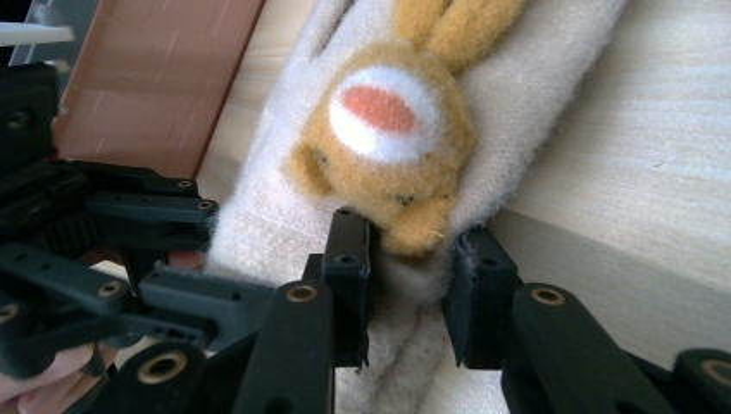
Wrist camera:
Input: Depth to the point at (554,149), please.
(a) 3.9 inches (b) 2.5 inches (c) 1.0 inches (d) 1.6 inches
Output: a
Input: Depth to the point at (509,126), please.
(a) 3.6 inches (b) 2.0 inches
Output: a
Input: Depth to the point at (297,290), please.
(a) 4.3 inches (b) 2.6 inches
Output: b
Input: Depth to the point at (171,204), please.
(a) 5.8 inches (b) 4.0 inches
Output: a
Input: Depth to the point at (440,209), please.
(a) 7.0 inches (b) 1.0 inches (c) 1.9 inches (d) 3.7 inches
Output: d
